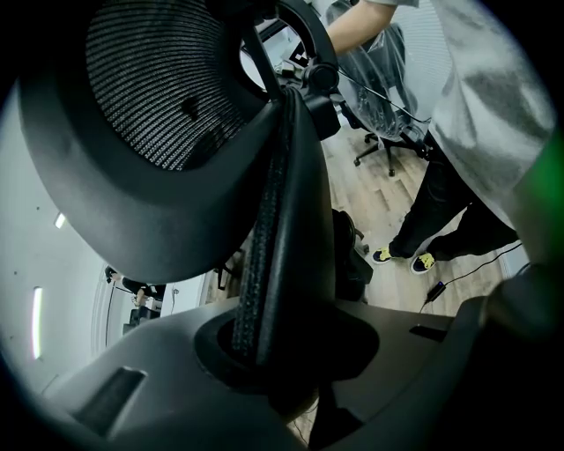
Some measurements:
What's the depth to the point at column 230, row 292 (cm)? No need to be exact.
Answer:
roughly 167 centimeters
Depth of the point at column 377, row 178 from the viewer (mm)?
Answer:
roughly 1038 millimeters
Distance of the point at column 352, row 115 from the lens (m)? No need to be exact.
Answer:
roughly 0.80 meters
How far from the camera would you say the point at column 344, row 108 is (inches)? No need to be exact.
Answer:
roughly 33 inches
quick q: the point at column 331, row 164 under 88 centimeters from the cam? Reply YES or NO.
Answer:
NO
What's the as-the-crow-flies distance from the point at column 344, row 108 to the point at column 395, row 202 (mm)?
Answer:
roughly 884 millimeters
